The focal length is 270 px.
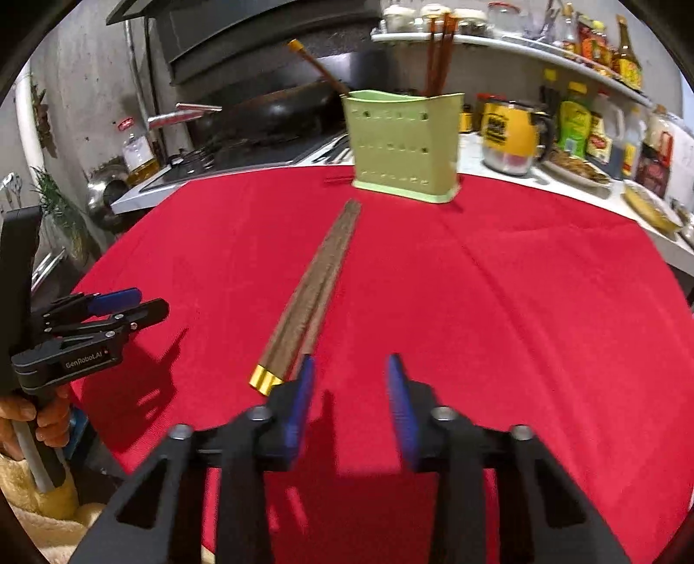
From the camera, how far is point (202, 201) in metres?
0.421

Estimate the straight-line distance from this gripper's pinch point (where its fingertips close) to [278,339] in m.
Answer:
0.075

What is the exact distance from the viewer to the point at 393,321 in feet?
0.620

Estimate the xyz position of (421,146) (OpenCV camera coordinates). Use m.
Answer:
(0.081, -0.169, 0.262)

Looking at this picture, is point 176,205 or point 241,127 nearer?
point 176,205

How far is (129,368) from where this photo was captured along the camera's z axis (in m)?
0.181

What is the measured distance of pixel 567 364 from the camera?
139 mm

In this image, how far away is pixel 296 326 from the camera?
0.627 feet

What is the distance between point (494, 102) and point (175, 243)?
0.545 meters

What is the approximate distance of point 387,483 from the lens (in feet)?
0.375

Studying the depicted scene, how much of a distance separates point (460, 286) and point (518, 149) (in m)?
0.318

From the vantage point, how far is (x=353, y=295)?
21.1 cm

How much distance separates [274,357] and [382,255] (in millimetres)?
132

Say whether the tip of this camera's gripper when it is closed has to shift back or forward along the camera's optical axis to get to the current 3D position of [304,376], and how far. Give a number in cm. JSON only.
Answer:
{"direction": "back", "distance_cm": 2.8}

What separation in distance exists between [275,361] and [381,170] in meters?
0.266

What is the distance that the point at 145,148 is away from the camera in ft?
2.802

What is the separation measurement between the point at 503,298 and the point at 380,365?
0.114 m

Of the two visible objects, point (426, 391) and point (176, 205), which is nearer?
point (426, 391)

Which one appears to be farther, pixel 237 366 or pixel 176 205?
pixel 176 205

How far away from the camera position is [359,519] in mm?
101

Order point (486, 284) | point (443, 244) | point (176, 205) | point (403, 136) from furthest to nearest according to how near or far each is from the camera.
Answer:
point (176, 205) > point (403, 136) > point (443, 244) > point (486, 284)

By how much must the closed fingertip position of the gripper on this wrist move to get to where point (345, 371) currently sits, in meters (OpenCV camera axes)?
(-0.004, 0.012, 0.037)

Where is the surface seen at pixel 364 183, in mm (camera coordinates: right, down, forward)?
(20, -155, 346)

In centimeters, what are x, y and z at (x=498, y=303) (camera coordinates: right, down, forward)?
(11.6, 0.6, 18.7)

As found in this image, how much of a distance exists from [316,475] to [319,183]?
1.241ft

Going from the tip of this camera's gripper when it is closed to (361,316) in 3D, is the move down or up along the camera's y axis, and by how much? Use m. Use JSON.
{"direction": "up", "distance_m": 0.022}

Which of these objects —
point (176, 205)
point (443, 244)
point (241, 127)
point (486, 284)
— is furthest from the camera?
point (241, 127)
